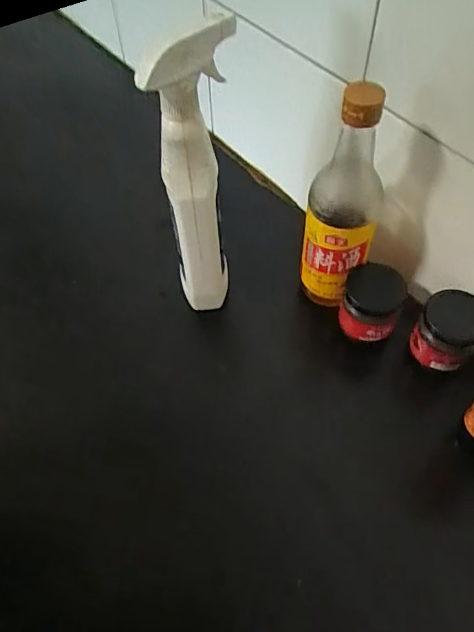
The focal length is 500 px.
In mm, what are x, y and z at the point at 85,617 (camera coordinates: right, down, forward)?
(-145, 289, 482)

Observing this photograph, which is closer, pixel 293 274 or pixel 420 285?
pixel 420 285

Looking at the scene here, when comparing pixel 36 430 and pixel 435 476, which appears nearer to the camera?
pixel 435 476

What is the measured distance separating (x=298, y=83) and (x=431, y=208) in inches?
8.04

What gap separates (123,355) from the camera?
1.939ft

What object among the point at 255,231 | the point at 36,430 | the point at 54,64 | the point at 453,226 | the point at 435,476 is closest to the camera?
the point at 453,226

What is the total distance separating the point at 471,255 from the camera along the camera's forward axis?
1.506ft

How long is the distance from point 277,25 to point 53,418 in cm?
46.3

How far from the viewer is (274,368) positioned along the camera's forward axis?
0.564 metres

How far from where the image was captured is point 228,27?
370 mm

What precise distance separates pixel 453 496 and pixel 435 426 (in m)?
0.069

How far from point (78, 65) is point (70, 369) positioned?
1.795 feet

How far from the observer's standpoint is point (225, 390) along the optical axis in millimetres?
568

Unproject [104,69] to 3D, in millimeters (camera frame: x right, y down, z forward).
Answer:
(-218, -404, 834)

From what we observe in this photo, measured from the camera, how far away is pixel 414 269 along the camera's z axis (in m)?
0.530

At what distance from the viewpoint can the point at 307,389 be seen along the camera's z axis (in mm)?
558

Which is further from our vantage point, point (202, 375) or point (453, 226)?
point (202, 375)

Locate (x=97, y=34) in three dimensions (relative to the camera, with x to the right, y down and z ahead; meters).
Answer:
(-0.239, -0.483, 0.872)

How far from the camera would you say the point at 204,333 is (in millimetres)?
576

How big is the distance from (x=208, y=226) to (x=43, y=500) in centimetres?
32.7

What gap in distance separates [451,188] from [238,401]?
0.306 metres

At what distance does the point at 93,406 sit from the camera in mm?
574

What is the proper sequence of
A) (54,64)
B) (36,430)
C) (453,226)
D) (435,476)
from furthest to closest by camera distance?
(54,64)
(36,430)
(435,476)
(453,226)
